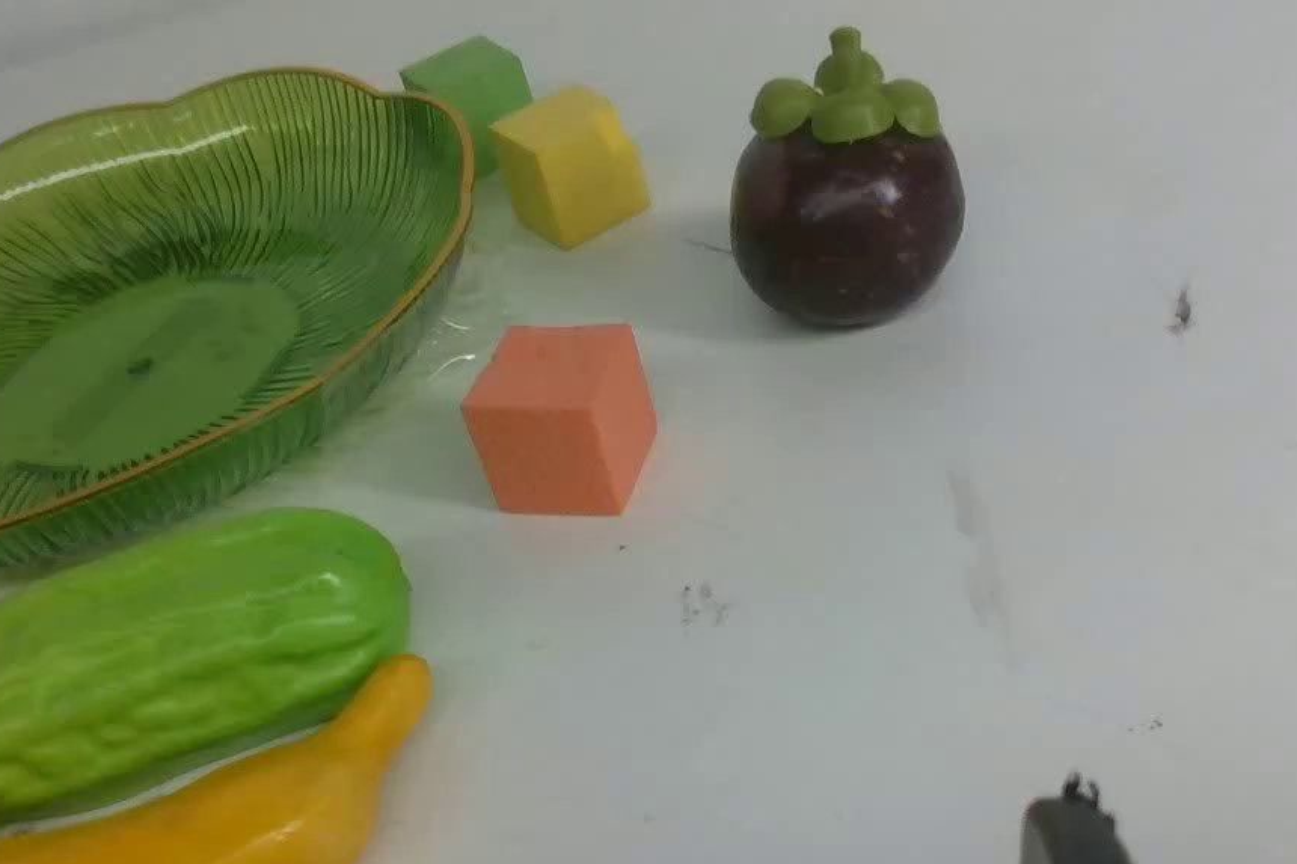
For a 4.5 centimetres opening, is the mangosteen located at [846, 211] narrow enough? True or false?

false

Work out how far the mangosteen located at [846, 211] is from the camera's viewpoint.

Looks like 353 millimetres.

